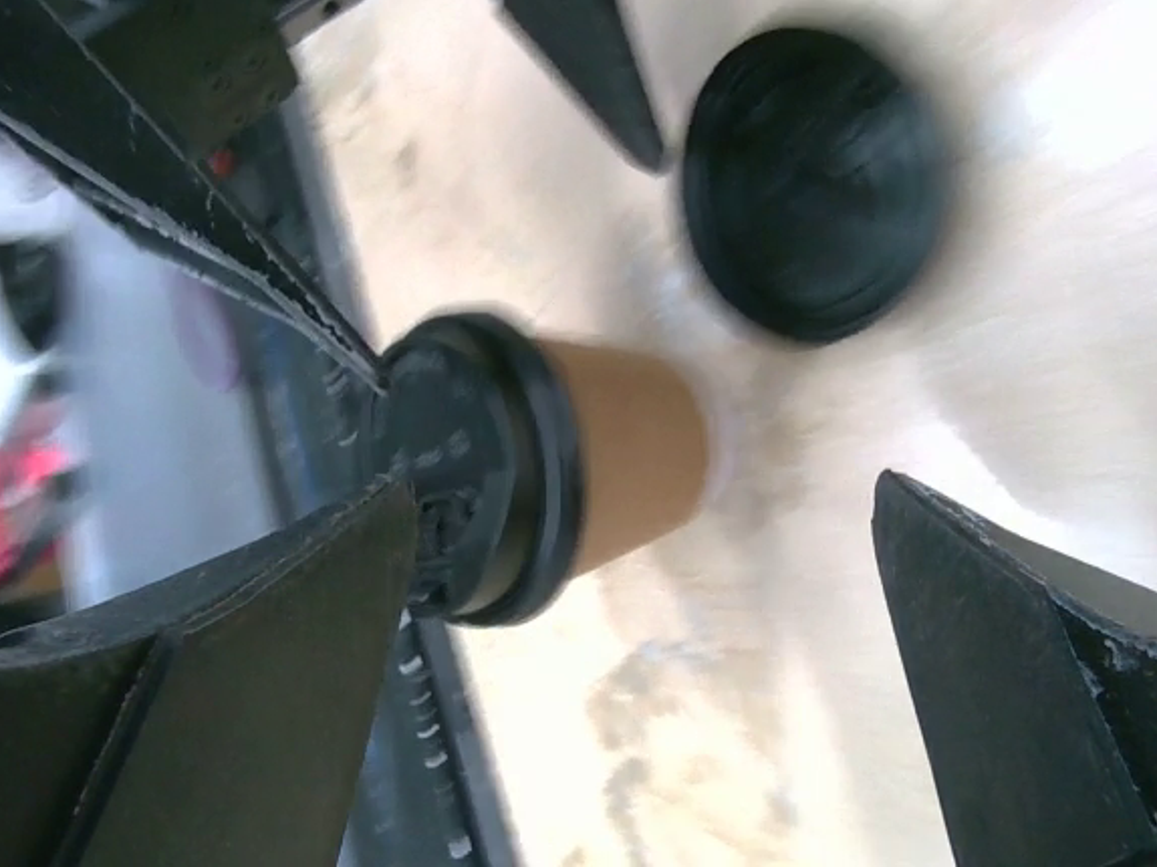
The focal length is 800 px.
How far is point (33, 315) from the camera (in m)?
0.785
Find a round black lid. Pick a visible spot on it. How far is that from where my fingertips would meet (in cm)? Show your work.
Where the fingertips would meet: pixel (641, 491), depth ≈ 14.9 cm
Round black lid: pixel (815, 166), depth ≈ 23.7 cm
Forward = object depth - fingertip depth = 23.7 - 14.9 = 8.8 cm
Right of the fingertips ≈ 5.1 cm
Down from the fingertips ≈ -8.6 cm
Straight-line distance = √(forward² + right² + down²) = √(8.8² + 5.1² + (-8.6)²) = 13.3 cm
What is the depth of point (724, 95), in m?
0.245
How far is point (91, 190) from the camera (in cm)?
16.1
